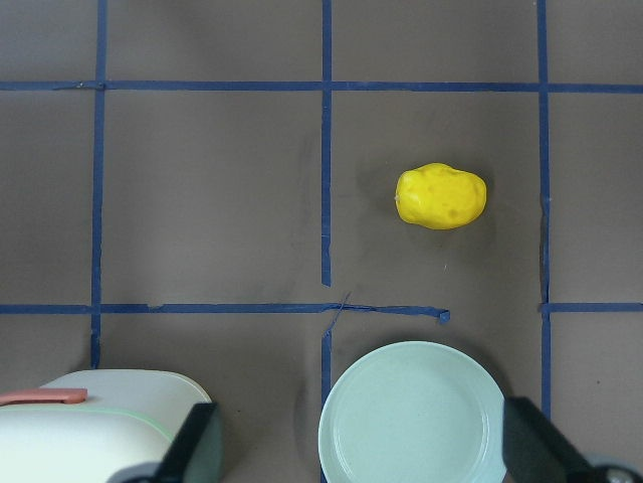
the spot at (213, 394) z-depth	49.5cm
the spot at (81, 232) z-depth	49.5cm
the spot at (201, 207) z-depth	49.7cm
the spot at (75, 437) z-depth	31.9cm
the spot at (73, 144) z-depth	49.5cm
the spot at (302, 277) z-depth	49.9cm
